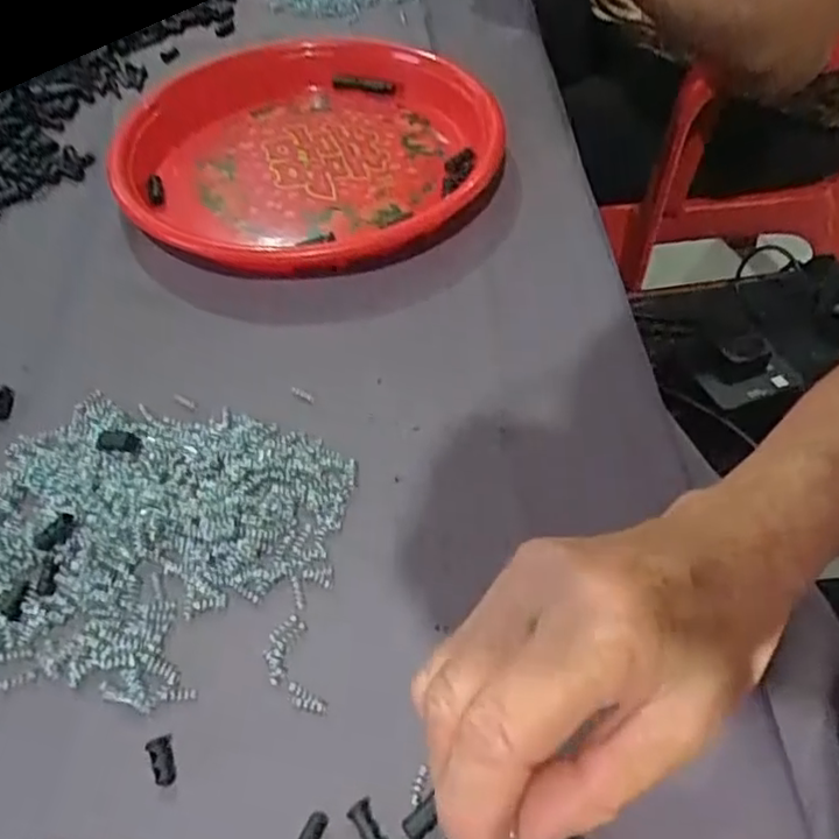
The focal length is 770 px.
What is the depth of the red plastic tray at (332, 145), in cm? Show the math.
Edges: (107, 177), (507, 137)
Actual size ≈ 26.3 cm
Apparent size = √((507 − 107)² + (177 − 137)²) = 402 px
Depth = focal length × actual size ÷ apparent size = 770 × 26.3 ÷ 402 = 50.4 cm
